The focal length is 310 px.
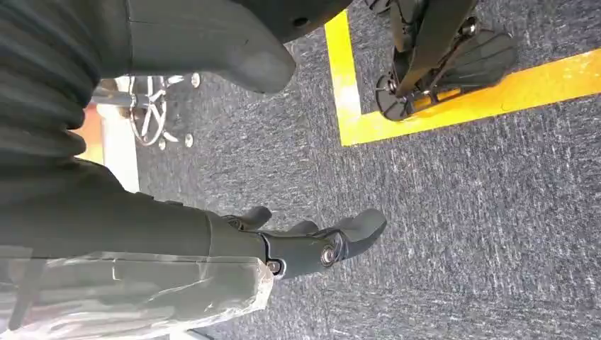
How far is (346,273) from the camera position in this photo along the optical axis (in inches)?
28.63

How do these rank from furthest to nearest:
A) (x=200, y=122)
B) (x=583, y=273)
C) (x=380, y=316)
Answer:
(x=200, y=122), (x=380, y=316), (x=583, y=273)

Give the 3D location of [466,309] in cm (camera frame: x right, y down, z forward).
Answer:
(30.6, 25.3, 56.1)

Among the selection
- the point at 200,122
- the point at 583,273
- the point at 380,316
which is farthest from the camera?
the point at 200,122

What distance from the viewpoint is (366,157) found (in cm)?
67.5

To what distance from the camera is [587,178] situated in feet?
1.470

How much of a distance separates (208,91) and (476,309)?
95.3 cm

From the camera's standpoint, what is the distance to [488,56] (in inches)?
19.82

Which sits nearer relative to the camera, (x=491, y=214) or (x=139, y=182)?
(x=491, y=214)

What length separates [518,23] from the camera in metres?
0.488

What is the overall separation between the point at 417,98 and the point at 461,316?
41.7 cm

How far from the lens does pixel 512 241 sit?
51.0 centimetres

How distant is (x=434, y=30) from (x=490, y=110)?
27.5 centimetres

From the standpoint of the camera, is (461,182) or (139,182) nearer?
(461,182)

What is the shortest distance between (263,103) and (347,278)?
52.2 centimetres

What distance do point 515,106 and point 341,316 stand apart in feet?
1.886

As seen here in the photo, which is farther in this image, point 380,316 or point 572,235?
point 380,316

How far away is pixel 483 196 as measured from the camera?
0.534 metres

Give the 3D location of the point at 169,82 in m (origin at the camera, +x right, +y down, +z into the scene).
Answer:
(-0.515, -0.351, 1.192)

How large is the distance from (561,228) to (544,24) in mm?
316

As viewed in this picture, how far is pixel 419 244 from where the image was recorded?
610mm

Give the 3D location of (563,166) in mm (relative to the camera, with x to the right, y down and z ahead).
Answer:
(400, -8, 463)

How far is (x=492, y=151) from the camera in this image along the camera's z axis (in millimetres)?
520
